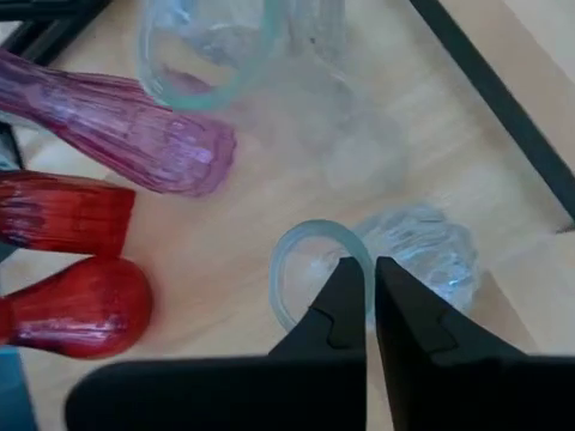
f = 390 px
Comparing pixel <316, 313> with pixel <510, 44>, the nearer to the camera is pixel <316, 313>.
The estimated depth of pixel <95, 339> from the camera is 10 inches.
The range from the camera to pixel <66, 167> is 22 inches.
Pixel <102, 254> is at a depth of 11 inches.
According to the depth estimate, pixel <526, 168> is 7 inches from the camera.
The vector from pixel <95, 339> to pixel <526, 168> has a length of 11 inches.
